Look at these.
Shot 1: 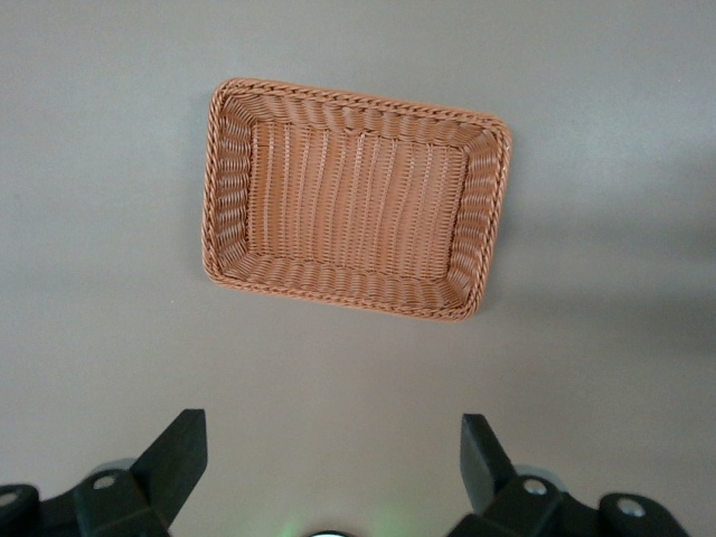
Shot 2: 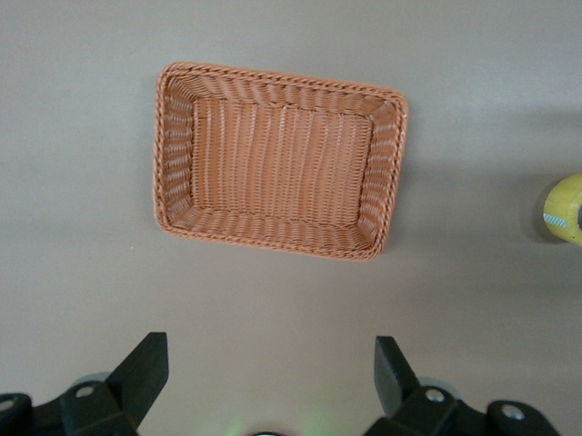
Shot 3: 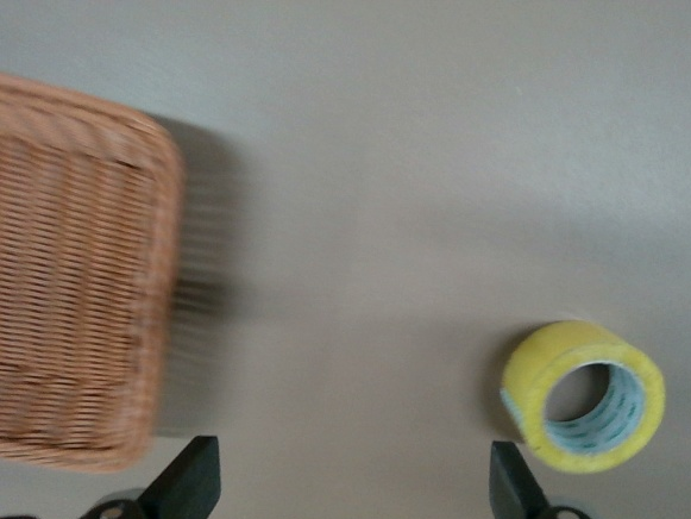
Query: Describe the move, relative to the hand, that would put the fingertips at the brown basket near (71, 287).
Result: Left by 22.2 centimetres, then up by 4.9 centimetres, then forward by 17.9 centimetres
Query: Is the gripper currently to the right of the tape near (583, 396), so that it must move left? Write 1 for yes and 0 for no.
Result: 0
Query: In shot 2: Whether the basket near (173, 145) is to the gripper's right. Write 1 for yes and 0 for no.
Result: 0
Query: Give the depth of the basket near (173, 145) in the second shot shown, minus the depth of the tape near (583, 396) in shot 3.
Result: 11.9 centimetres
